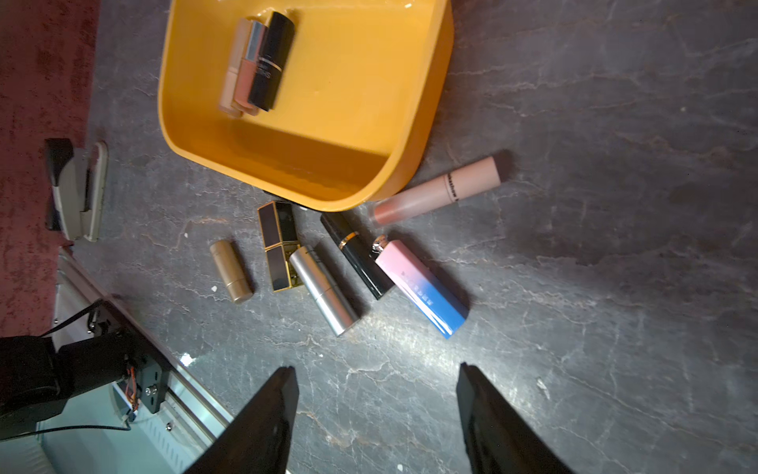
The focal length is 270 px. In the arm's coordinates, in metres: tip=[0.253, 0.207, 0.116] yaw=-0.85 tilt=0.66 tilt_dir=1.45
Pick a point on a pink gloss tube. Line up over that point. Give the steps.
Pink gloss tube: at (483, 175)
Where the gripper would land: (437, 316)
Offset right in the image ≈ 0.028 m
Offset up in the image ≈ 0.085 m
Image right, in the arm's axes = (cos(yaw), sin(yaw)) = (cos(-0.85), sin(-0.85)) = (0.660, -0.751)
Image up, in the arm's axes = (-sin(yaw), cos(yaw)) = (0.751, 0.660)
Move = offset right × image right + offset up × image up = 0.028 × (0.660, -0.751) + 0.085 × (0.751, 0.660) = (0.082, 0.035) m
Goal = tip + move = (0.253, 0.207) + (0.082, 0.035) = (0.335, 0.242) m
Distance to move = √(0.082² + 0.035²) = 0.089 m
Lined up already (within 0.02 m)? 0.089 ≥ 0.02, so no
